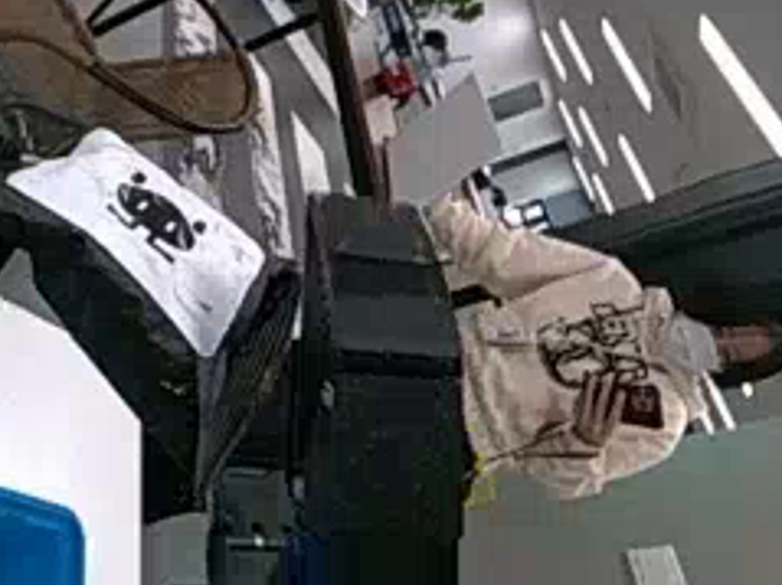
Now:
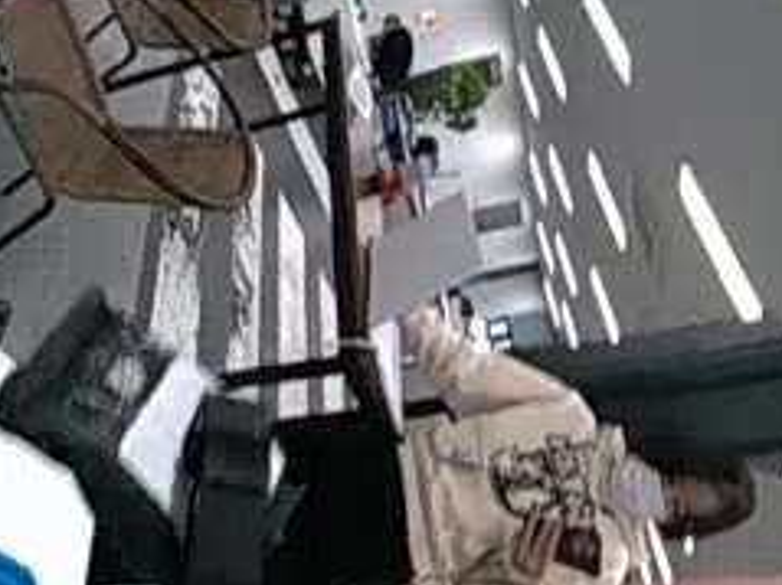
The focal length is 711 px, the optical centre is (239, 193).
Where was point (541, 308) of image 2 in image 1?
[574, 186]
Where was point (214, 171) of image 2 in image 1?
[216, 96]
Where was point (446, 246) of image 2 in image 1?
[462, 129]
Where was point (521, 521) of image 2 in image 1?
[576, 390]
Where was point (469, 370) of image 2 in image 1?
[505, 255]
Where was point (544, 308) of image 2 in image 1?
[577, 185]
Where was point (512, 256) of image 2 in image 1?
[537, 139]
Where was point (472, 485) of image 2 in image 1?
[523, 363]
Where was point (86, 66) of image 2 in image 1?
[67, 10]
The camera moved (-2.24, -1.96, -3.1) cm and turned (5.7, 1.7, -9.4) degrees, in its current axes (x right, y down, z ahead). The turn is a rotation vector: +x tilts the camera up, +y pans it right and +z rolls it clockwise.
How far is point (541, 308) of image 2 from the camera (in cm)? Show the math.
Match in image 1: (574, 186)
Lens distortion: small
Without the rotation = (574, 186) rotated by (-5.7, -1.7, 9.4) degrees = (542, 309)
Disparity in x = 542 - 541 = 1 px, too small to triangulate
Depth by eye ≈ 1050.1 cm
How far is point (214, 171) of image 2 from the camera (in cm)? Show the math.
Match in image 1: (216, 96)
Lens distortion: small
Without the rotation = (216, 96) rotated by (-5.7, -1.7, 9.4) degrees = (206, 163)
Disparity in x = 206 - 214 = -8 px, too small to triangulate
Depth by eye ≈ 159.2 cm
